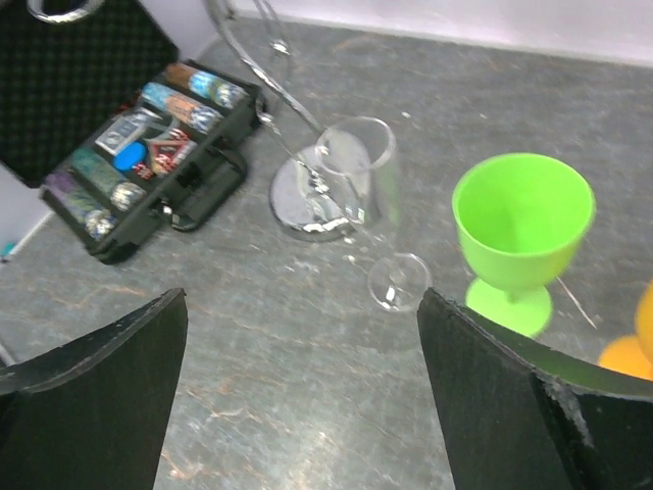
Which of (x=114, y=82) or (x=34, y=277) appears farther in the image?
(x=114, y=82)

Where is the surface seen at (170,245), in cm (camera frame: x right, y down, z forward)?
(-21.4, 0.1, 59.6)

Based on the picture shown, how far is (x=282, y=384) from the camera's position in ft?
1.48

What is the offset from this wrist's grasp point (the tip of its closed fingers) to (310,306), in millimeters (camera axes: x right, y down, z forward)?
(-10, 51, 338)

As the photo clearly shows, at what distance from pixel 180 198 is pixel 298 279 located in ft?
0.71

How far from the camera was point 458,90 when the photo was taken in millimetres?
594

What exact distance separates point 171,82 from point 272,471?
58.5 cm

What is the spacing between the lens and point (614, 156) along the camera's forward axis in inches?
18.87

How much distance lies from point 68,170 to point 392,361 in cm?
55.7

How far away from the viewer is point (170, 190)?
1.945 feet

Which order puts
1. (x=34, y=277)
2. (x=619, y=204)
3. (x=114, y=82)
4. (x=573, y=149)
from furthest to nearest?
(x=114, y=82) → (x=34, y=277) → (x=573, y=149) → (x=619, y=204)

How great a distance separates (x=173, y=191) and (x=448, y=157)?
362 millimetres

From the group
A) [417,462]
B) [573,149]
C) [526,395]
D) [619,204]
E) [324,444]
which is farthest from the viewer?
[573,149]

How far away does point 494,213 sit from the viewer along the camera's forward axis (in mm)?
354

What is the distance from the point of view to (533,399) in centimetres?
7.5

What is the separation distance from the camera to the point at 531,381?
0.08m

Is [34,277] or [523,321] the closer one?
[523,321]

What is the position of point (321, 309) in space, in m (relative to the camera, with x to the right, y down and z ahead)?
(-0.006, 0.071, 0.481)

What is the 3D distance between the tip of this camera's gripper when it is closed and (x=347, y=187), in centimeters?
16.6

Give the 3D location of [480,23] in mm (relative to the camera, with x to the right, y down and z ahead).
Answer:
(218, -314, 634)

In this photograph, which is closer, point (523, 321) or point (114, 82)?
point (523, 321)

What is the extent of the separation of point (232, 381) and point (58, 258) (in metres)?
0.38

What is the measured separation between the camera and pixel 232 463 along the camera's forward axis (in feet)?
1.39

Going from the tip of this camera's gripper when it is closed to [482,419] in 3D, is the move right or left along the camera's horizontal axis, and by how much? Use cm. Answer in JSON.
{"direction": "right", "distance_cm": 4.2}

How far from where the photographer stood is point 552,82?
0.56 metres

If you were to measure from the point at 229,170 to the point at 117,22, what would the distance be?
0.32 m

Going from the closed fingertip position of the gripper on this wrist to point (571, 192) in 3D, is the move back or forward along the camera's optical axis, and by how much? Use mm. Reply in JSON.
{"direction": "forward", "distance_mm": 153}
